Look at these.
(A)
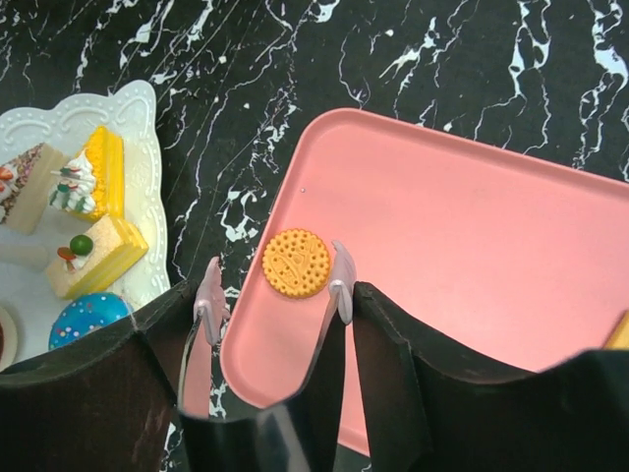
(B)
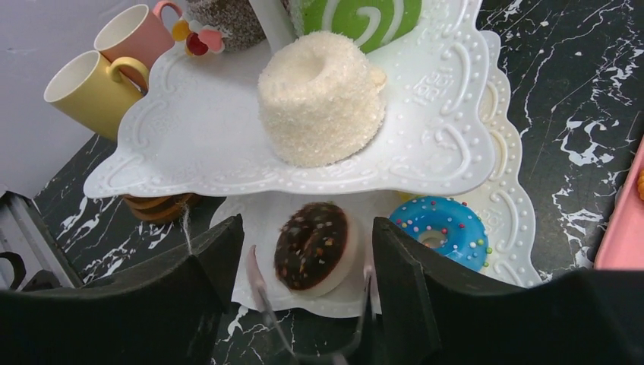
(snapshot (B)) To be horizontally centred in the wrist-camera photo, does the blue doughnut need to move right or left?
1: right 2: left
2
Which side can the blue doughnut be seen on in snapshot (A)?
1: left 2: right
1
